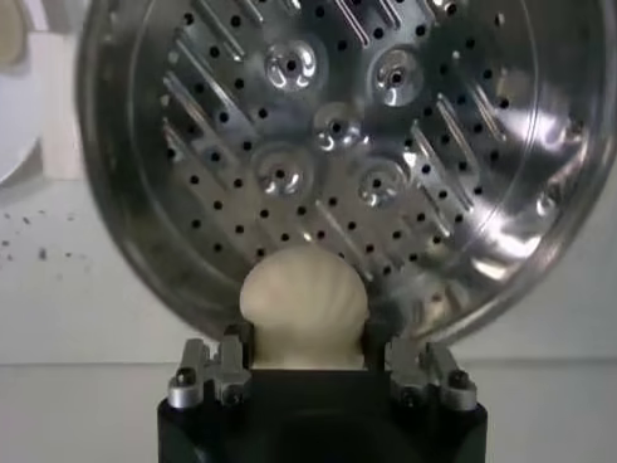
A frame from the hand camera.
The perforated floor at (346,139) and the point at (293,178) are 46 mm apart.
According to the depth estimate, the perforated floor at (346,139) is 294 mm from the camera.
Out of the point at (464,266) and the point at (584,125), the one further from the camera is the point at (464,266).
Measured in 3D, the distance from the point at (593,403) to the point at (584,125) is 403 mm.
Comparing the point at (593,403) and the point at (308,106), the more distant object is the point at (593,403).
